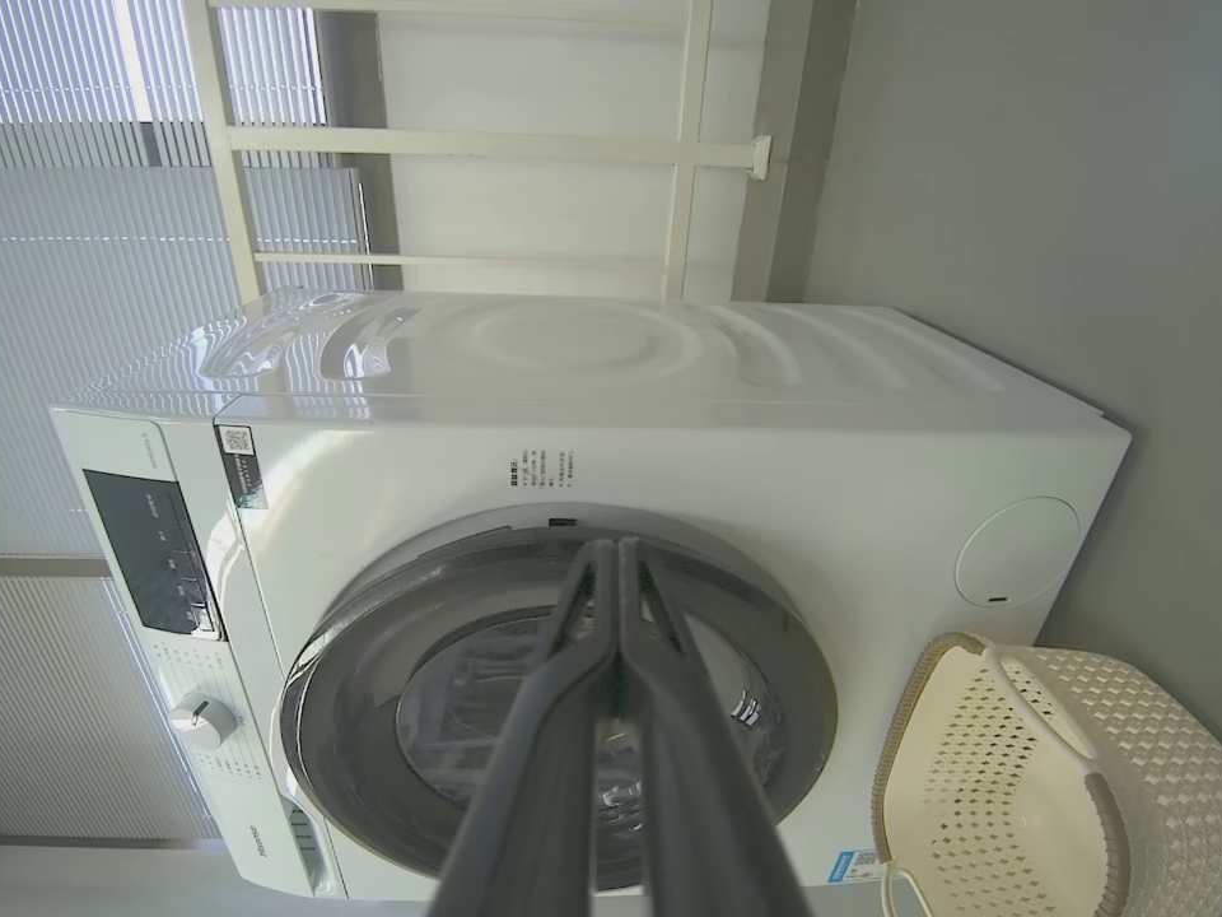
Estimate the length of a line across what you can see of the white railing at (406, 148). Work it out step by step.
True size ≈ 86.9 cm
Edges: (210, 150), (769, 145)
Apparent size = √((769 − 210)² + (150 − 145)²) = 559 px
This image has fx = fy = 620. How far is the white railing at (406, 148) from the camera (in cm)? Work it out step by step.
Distance from the camera = focal length × true size ÷ apparent size = 620 × 86.9 ÷ 559 = 96.4 cm
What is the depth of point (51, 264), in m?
1.06
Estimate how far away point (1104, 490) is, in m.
0.46
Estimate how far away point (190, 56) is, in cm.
94.2
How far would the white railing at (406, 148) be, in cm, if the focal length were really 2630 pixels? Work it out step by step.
Distance from the camera = focal length × true size ÷ apparent size = 2630 × 86.9 ÷ 559 = 408.8 cm
